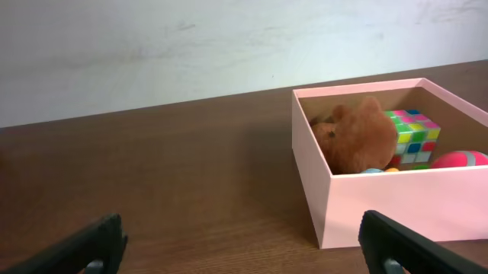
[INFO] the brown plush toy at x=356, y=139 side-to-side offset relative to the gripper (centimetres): 13 to the right
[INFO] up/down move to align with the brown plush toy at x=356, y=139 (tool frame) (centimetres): 6 down
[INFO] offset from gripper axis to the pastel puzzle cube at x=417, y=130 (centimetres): 22 to the right, then 6 down
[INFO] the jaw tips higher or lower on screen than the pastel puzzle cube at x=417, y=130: lower
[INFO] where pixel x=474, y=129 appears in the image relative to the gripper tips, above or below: above
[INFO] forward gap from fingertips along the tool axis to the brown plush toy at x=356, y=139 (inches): 8
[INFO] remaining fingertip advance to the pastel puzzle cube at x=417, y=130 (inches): 9
